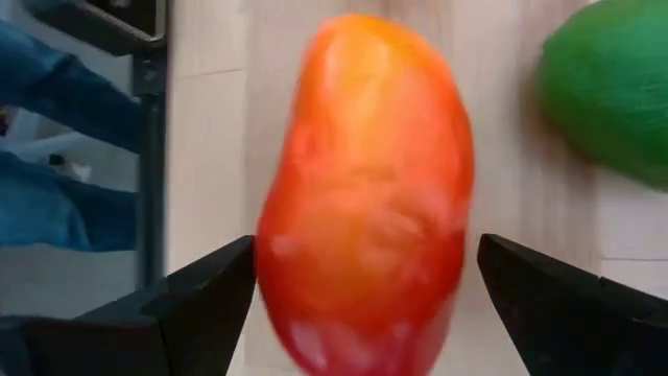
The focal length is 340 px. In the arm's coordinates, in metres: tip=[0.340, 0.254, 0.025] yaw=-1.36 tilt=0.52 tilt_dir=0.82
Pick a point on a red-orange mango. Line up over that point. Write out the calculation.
Red-orange mango: pixel (365, 188)
Spot straight below the gripper: (367, 247)
Error right in the image ~ 0.005 m
Error up in the image ~ 0.017 m
Image right, in the arm's axes = (cos(yaw), sin(yaw)) = (cos(-1.36), sin(-1.36)) = (0.209, -0.978)
Image up, in the arm's axes = (-sin(yaw), cos(yaw)) = (0.978, 0.209)
Move = error right * image right + error up * image up = 0.005 * (0.209, -0.978) + 0.017 * (0.978, 0.209) = (0.018, -0.001) m
Goal = tip + move = (0.340, 0.254) + (0.018, -0.001) = (0.358, 0.253) m
Distance to move = sqrt(0.018**2 + (-0.001)**2) = 0.018 m
Lined up to begin with (within 0.02 m)? 0.018 < 0.02, so yes
